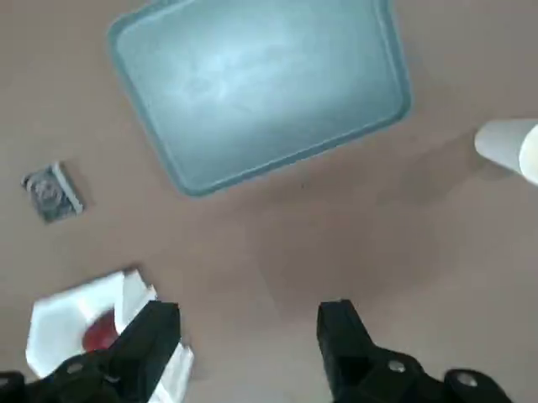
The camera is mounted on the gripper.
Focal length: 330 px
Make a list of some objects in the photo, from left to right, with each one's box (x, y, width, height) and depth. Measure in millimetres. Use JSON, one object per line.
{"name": "white container", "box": [26, 271, 167, 132], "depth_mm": 508}
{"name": "red round object", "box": [82, 309, 36, 43], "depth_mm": 494}
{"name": "blue plastic tray", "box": [108, 0, 303, 196], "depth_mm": 439}
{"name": "white paper cup", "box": [475, 119, 63, 66], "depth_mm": 376}

